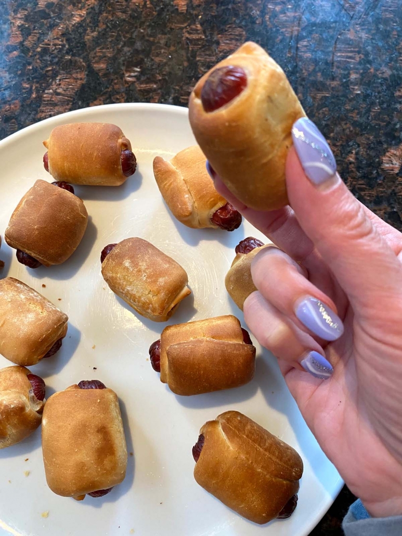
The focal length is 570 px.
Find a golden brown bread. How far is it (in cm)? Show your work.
Location: (249, 129)
Edges: (248, 42), (253, 208)
Size in pixels = sqrt((253 - 248)**2 + (208 - 42)**2) = 166 px
True size ~ 4.8 cm
Depth = focal length * true size / size in pixels = 570 * 4.8 / 166 = 16.5 cm
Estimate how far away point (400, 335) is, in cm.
18.3
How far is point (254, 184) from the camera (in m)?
0.175
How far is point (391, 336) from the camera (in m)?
0.184
